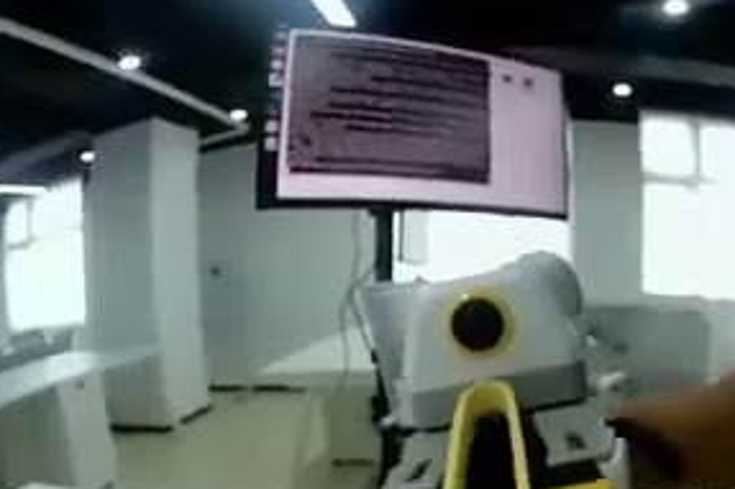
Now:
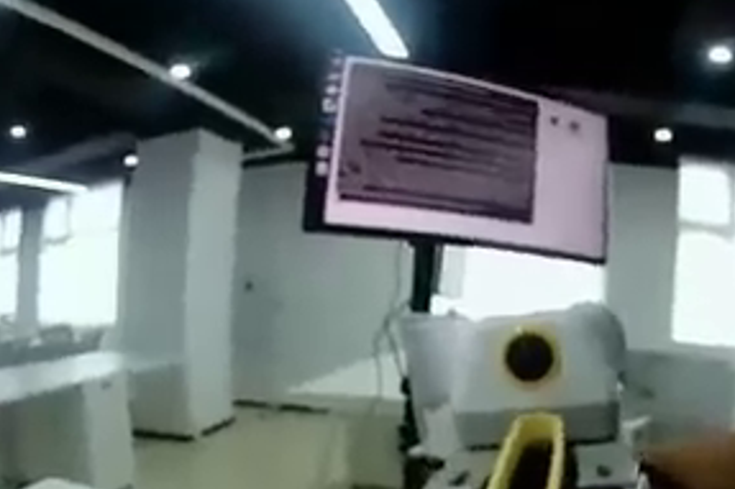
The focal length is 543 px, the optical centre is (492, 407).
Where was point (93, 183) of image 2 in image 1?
[52, 183]
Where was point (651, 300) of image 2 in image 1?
[619, 254]
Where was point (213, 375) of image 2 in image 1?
[187, 363]
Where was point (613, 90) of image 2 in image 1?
[564, 47]
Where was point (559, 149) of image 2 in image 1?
[513, 107]
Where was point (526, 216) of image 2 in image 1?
[483, 176]
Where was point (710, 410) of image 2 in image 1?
[685, 361]
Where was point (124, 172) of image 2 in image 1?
[82, 169]
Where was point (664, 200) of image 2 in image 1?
[626, 154]
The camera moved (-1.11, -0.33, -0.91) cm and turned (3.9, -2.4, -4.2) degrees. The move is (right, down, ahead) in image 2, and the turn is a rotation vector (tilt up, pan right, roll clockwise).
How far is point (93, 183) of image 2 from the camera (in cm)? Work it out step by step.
In image 1: (52, 183)
Lens distortion: too large to triangulate
Depth ≈ 400.7 cm
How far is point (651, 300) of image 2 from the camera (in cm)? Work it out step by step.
In image 1: (619, 254)
Lens distortion: small
With the camera's turn undone = (619, 254) rotated by (-3.9, 2.4, 4.2) degrees = (650, 302)
Parallax in y = 302 - 300 = 2 px, too small to triangulate
Depth ≈ 462.2 cm
